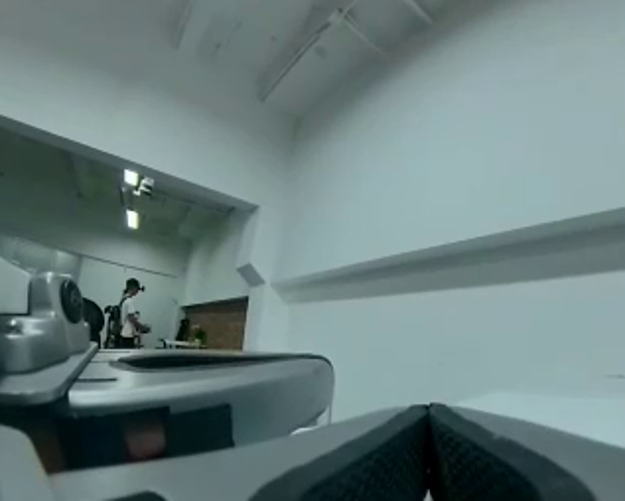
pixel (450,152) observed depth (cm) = 114.8
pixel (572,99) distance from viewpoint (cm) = 69.1
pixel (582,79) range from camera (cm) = 66.5
